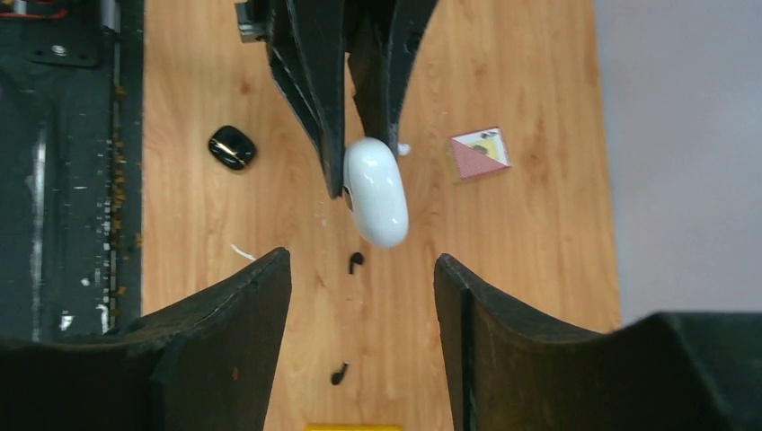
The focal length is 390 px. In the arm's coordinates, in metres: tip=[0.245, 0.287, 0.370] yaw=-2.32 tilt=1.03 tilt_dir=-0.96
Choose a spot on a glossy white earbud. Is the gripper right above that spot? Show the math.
Glossy white earbud: pixel (374, 190)
Where the gripper would land: (283, 259)
Error right in the image ≈ 0.010 m
Error up in the image ≈ 0.030 m
Image right, in the arm's axes = (cos(yaw), sin(yaw)) = (cos(-2.32), sin(-2.32)) = (-0.681, -0.732)
Image up, in the arm's axes = (-sin(yaw), cos(yaw)) = (0.732, -0.681)
Move = error right · image right + error up · image up = 0.010 · (-0.681, -0.732) + 0.030 · (0.732, -0.681) = (0.015, -0.028) m
Target = tip + move = (0.245, 0.287) + (0.015, -0.028) = (0.260, 0.259) m
Distance to move = √(0.015² + (-0.028)²) = 0.032 m
Lined up (within 0.02 m)? 0.032 ≥ 0.02, so no
